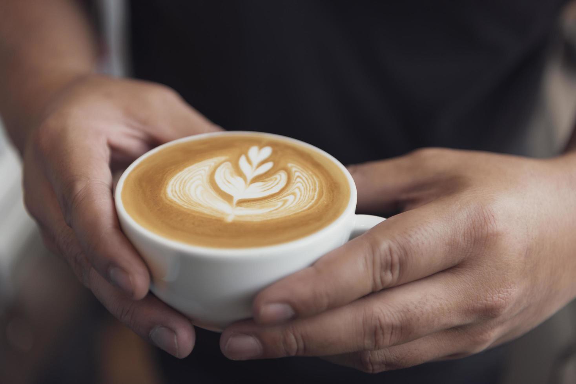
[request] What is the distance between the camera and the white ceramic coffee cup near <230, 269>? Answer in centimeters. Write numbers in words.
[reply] Twenty-seven centimetres.
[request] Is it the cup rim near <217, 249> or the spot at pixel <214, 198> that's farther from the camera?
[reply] The spot at pixel <214, 198>.
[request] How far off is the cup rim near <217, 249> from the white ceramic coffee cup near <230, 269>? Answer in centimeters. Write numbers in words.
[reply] One centimetre.
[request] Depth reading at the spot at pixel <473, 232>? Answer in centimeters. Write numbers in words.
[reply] Thirty centimetres.
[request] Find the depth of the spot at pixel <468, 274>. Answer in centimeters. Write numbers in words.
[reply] Thirty centimetres.
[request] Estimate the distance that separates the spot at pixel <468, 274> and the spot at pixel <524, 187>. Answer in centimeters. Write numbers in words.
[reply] Six centimetres.
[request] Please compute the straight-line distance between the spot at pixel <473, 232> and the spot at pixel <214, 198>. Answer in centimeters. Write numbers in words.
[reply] Twelve centimetres.
